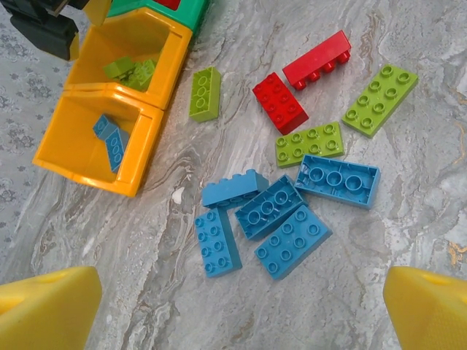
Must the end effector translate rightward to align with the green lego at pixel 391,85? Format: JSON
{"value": true}
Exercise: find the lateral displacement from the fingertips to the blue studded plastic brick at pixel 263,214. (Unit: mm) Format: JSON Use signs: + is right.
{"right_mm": 22}
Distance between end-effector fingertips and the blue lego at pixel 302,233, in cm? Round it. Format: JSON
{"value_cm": 16}
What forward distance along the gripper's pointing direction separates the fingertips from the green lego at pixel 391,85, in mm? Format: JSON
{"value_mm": 192}
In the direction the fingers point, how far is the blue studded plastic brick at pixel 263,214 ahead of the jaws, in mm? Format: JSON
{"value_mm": 161}
